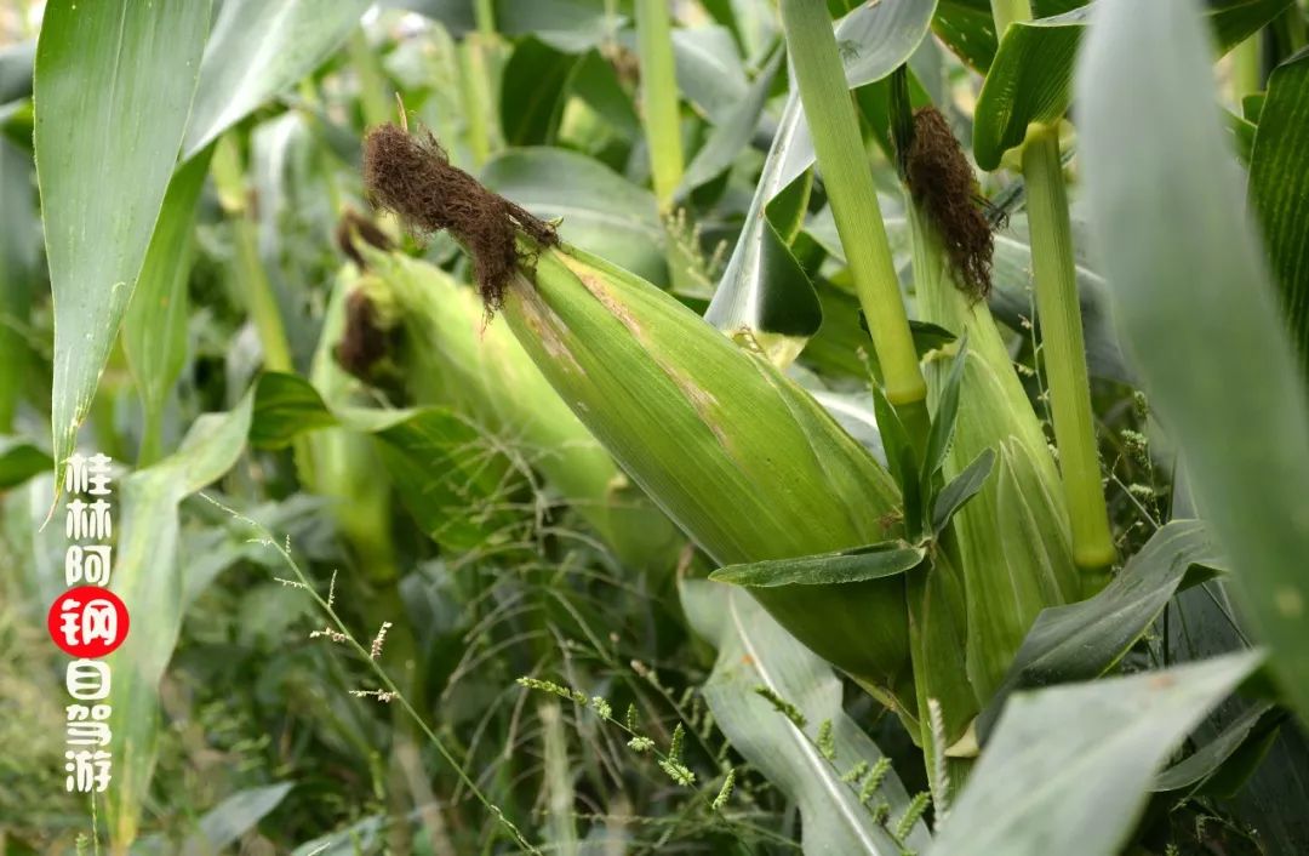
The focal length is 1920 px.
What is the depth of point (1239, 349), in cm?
54.9
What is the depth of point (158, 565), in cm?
120.1
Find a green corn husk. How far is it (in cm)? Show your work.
Position in the image: (1015, 488)
Edge pixels: (913, 204), (999, 684)
Span in pixels = sqrt((999 - 913)**2 + (684 - 204)**2) = 488 px
True span ~ 22.0 cm
Depth = focal length * true span / span in pixels = 1920 * 22.0 / 488 = 86.6 cm
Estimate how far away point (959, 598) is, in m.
0.866
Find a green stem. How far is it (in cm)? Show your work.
Position in the image: (1065, 348)
Edge pixels: (1034, 125), (1093, 572)
Span in pixels = sqrt((1093 - 1034)**2 + (572 - 125)**2) = 451 px
True span ~ 20.1 cm
Depth = focal length * true span / span in pixels = 1920 * 20.1 / 451 = 85.6 cm
